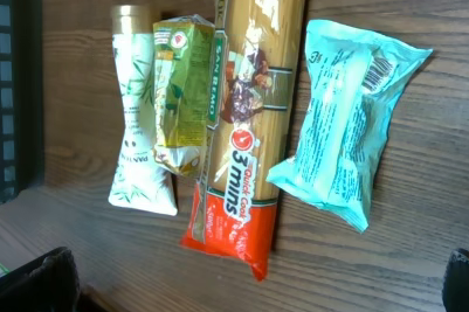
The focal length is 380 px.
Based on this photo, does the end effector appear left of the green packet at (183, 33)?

nope

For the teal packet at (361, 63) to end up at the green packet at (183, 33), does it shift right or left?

left

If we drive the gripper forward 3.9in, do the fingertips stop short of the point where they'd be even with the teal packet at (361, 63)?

yep

